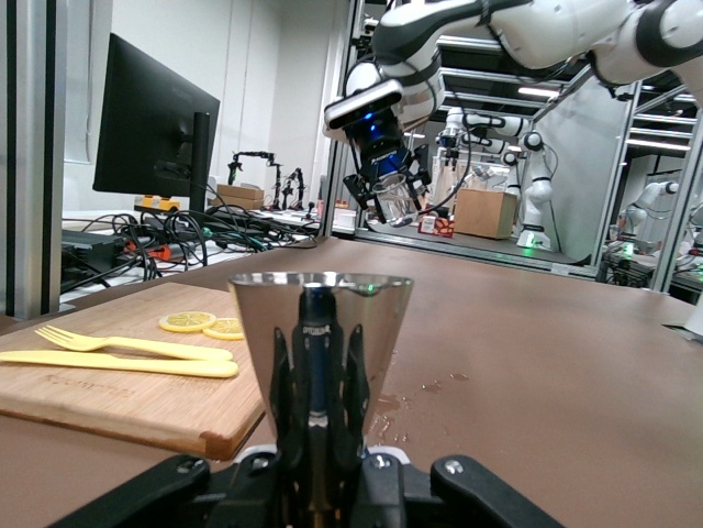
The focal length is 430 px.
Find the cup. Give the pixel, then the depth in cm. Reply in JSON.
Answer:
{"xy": [319, 330], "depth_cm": 10.6}

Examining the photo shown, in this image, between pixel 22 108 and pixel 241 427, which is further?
pixel 22 108

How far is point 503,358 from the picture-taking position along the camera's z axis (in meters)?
0.541

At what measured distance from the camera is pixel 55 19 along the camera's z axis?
39.5cm

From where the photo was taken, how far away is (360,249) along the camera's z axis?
1428 mm

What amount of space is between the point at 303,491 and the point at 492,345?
52.1 centimetres

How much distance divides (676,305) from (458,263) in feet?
2.041

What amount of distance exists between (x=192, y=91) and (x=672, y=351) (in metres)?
1.235

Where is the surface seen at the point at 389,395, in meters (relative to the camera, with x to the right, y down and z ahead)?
(0.032, 0.117, 0.393)

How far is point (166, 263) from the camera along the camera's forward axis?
79.4 cm

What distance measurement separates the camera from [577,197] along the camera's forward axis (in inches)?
95.78

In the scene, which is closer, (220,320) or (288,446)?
(288,446)

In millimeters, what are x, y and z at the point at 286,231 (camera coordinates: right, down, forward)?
(-232, -125, 1437)

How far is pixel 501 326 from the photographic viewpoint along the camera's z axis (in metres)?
0.693

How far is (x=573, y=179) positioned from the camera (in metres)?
2.532

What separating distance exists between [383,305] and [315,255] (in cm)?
105.5

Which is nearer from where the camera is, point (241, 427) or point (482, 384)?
point (241, 427)

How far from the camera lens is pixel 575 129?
267.4 centimetres
